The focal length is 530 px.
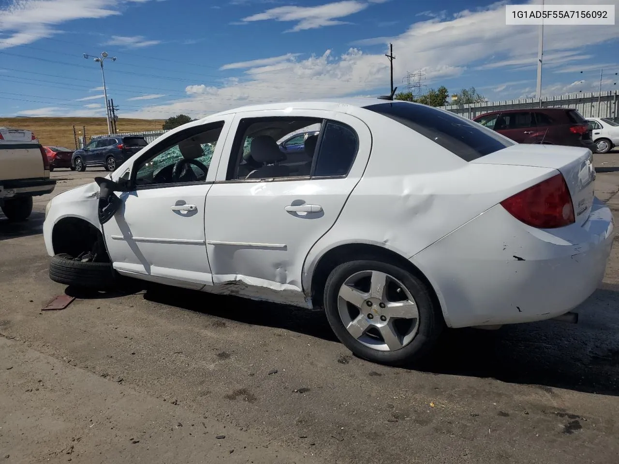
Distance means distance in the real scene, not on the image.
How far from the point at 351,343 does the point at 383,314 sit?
34 centimetres

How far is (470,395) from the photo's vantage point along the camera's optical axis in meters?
2.94

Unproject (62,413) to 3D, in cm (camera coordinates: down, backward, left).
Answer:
(101, -292, 137)

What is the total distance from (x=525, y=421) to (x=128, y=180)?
3454mm

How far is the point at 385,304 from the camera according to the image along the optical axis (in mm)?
3164

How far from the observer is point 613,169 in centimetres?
1491

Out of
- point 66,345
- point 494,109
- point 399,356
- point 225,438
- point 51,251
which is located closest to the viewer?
point 225,438

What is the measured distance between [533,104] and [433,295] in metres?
31.0

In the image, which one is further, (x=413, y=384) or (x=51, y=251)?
(x=51, y=251)

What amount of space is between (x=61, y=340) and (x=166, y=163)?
1632mm

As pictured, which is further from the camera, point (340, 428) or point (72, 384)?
point (72, 384)

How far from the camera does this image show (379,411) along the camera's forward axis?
282 centimetres

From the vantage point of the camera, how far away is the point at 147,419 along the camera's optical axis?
2.83 m

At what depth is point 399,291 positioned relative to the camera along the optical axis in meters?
3.18

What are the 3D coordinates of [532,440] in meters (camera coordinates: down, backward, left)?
(0.99, -2.50, -1.06)

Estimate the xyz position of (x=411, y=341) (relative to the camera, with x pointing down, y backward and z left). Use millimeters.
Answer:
(655, -3154, -609)

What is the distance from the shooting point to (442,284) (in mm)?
2932

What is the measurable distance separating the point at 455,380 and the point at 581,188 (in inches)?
51.7

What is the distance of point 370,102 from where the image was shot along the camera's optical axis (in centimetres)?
371

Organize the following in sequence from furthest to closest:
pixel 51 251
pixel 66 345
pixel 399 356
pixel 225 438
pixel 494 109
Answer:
pixel 494 109 > pixel 51 251 > pixel 66 345 > pixel 399 356 > pixel 225 438

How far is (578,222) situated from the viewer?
285cm

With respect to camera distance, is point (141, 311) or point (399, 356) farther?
point (141, 311)

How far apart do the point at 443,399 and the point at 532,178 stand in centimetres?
129
